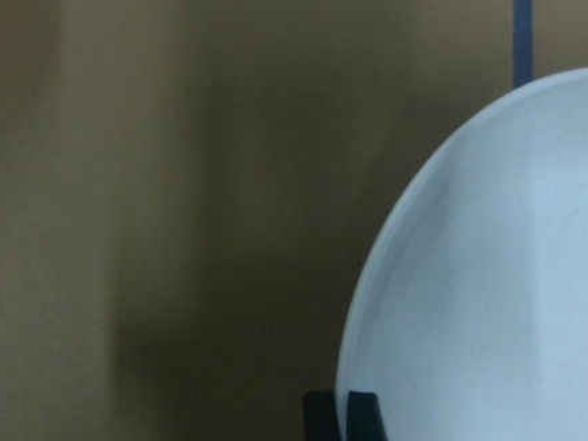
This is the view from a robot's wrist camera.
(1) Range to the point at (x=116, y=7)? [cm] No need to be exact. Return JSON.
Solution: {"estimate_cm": 20}
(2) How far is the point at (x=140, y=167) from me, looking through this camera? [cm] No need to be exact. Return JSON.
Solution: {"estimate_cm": 20}
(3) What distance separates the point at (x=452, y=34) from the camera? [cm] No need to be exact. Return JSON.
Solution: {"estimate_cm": 24}
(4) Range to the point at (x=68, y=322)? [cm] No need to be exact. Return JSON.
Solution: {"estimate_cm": 19}
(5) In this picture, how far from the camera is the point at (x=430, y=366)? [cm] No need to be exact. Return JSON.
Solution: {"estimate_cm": 19}
